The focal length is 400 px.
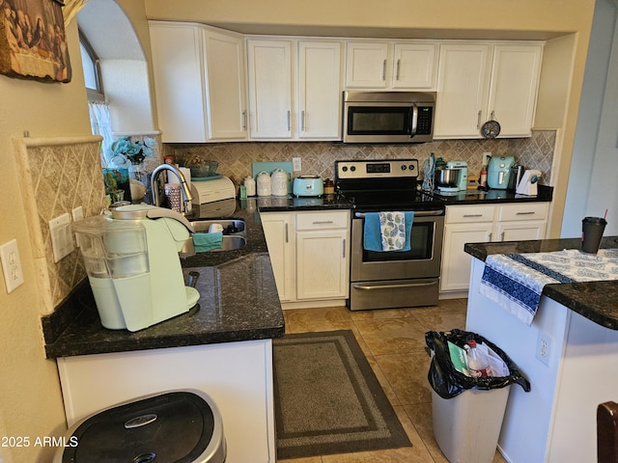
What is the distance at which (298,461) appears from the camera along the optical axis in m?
1.89

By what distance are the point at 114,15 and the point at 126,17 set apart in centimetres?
6

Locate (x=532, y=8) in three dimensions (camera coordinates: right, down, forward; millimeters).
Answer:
(1709, -1709, 3072)

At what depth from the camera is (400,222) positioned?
316 cm

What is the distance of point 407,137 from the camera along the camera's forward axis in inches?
135

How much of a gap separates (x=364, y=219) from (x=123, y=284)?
2.24m

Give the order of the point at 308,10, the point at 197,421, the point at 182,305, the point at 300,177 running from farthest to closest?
the point at 300,177
the point at 308,10
the point at 182,305
the point at 197,421

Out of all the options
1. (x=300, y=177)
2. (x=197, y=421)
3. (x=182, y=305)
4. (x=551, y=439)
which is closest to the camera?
(x=197, y=421)

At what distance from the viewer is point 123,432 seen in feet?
3.40

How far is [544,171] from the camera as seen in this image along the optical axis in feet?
11.6

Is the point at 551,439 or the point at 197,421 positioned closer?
the point at 197,421

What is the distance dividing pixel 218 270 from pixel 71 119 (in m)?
0.79

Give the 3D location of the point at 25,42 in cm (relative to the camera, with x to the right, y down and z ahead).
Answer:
(-71, -47, 101)

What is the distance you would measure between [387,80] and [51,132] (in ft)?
8.94

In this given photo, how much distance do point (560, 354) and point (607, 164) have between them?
3.65m

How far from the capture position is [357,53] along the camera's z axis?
3234 millimetres

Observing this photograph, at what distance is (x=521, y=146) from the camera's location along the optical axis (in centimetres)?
379

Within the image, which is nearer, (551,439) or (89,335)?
(89,335)

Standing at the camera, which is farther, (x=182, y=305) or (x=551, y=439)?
(x=551, y=439)

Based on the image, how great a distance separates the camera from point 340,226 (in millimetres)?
3232

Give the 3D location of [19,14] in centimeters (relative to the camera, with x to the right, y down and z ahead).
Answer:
(-71, -53, 99)

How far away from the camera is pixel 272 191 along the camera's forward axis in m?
3.56

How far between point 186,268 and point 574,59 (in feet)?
11.1
